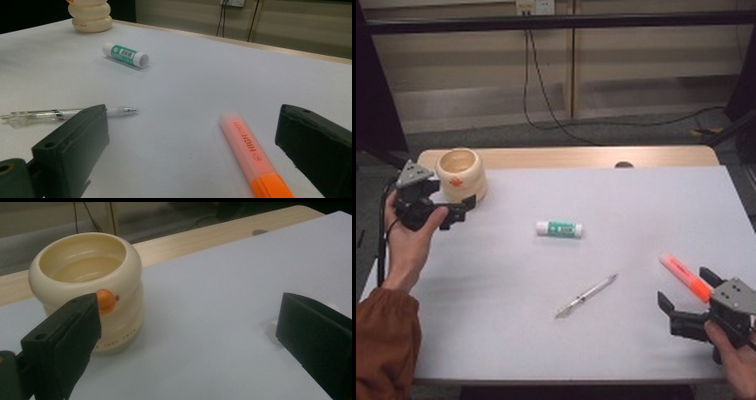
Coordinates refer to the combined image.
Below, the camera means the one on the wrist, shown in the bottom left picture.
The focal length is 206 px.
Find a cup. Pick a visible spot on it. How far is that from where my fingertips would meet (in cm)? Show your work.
Where the fingertips would meet: at (185, 302), depth ≈ 11.4 cm
Cup: at (87, 286), depth ≈ 16.7 cm
Ahead = object depth - fingertip depth = 16.7 - 11.4 = 5.3 cm
Right of the fingertips ≈ -7.5 cm
Down from the fingertips ≈ -1.0 cm
Total distance = √(ahead² + right² + down²) = √(5.3² + (-7.5)² + (-1.0)²) = 9.2 cm
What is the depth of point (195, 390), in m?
0.206
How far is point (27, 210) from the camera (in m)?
1.111
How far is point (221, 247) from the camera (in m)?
0.386
